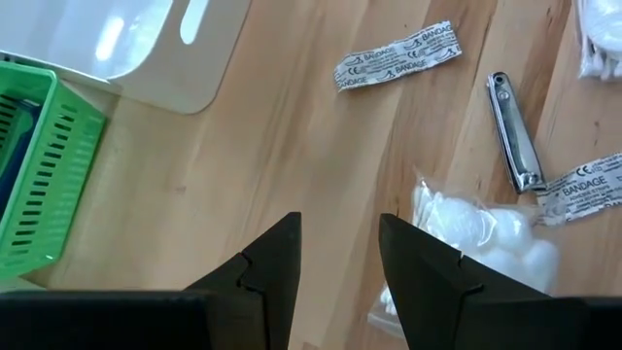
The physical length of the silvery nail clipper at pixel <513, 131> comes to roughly 8 centimeters.
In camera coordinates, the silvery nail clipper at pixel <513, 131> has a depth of 19 centimeters.
